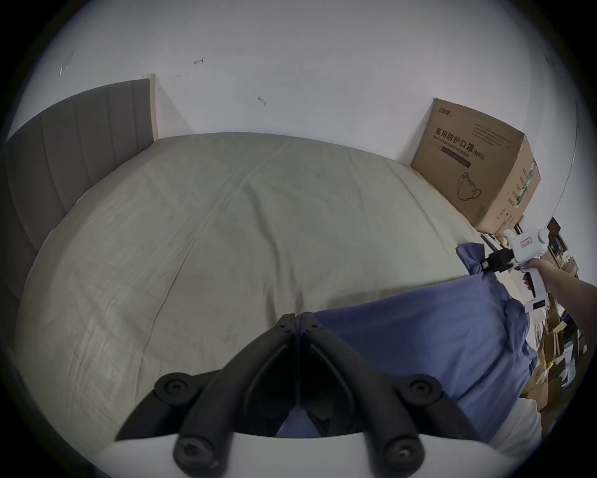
From where the picture was taken, point (242,275) is about 20.3cm away.
The nearer to the camera, of point (245,121) and point (332,139), is point (245,121).
Looking at point (386,202) and point (337,322), what sits nearer the lens is point (337,322).
Point (191,100) sits 57.9cm from the camera.
The distance from the camera to point (206,206) comes out to 28.6cm.
Point (332,139) lies at a distance from point (242,275) of about 87.5cm.
